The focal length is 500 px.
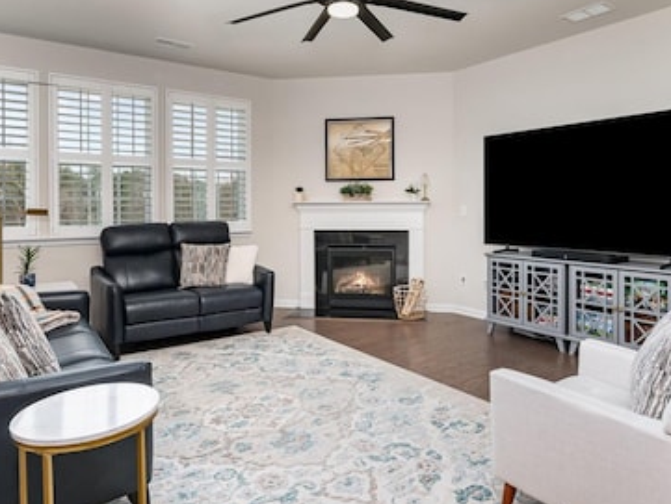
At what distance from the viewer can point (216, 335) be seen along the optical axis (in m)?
4.92

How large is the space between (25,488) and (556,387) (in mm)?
1818

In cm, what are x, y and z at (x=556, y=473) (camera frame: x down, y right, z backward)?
(79, 80, -185)

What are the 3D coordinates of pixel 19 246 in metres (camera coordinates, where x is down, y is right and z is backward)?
(-0.07, -2.90, -4.67)

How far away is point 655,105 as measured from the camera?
388cm

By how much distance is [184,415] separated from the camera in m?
3.12

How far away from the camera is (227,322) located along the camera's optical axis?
4.73 meters

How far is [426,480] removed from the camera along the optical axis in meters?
2.38

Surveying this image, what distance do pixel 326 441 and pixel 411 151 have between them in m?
3.88

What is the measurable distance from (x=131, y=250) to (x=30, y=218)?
93cm

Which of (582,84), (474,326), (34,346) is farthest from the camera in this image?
(474,326)

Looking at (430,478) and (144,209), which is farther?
(144,209)

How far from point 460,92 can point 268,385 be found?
3902 mm

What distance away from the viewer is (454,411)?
310cm

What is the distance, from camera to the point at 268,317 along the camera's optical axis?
16.3 ft

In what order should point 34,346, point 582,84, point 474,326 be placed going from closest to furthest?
point 34,346
point 582,84
point 474,326

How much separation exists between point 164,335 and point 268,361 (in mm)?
1012

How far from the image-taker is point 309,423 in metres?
3.00

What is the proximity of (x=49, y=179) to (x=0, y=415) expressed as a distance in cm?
356

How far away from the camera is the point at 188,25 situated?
4.12 meters

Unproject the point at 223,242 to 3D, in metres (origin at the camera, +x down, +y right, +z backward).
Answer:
(-0.12, -1.19, -5.40)

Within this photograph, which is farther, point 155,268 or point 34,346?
point 155,268
